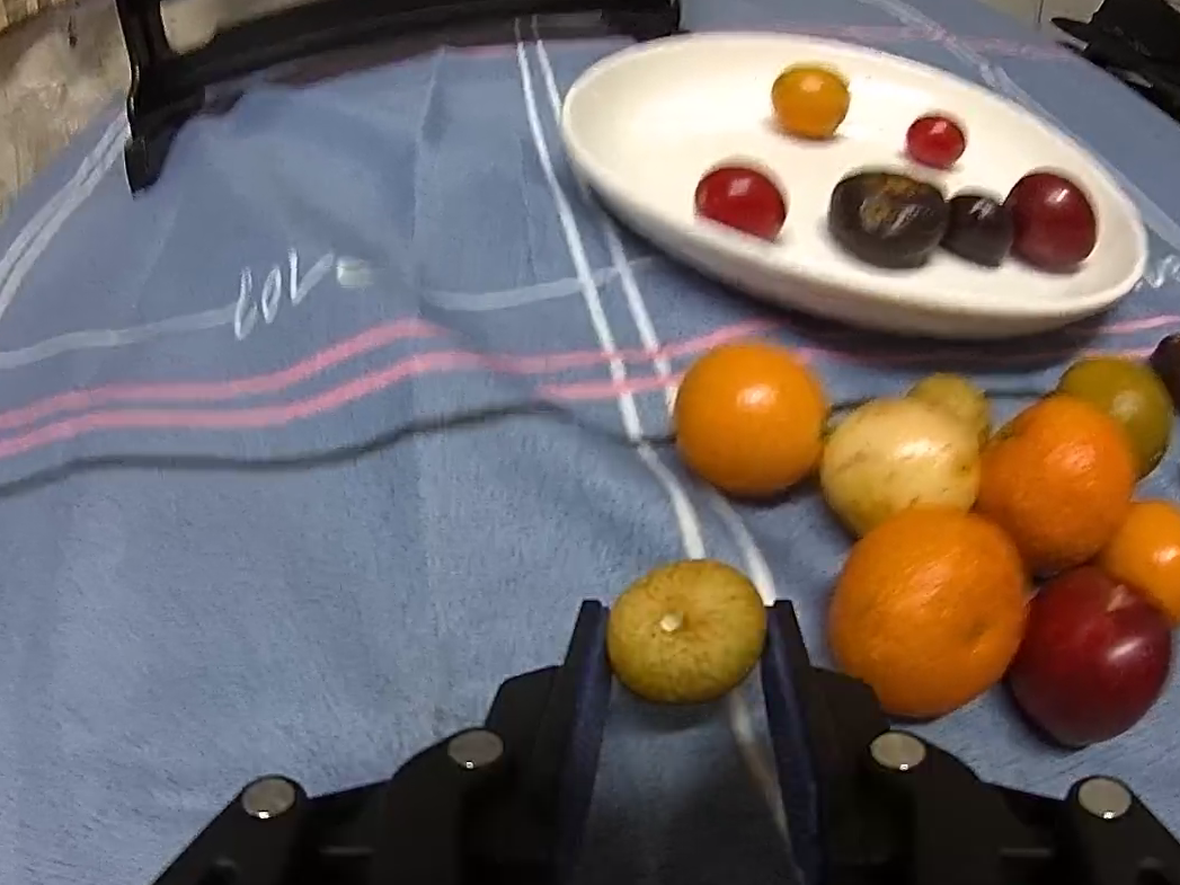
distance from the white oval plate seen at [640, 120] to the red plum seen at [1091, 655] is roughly 28 centimeters
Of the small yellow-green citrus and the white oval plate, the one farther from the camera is the white oval plate.
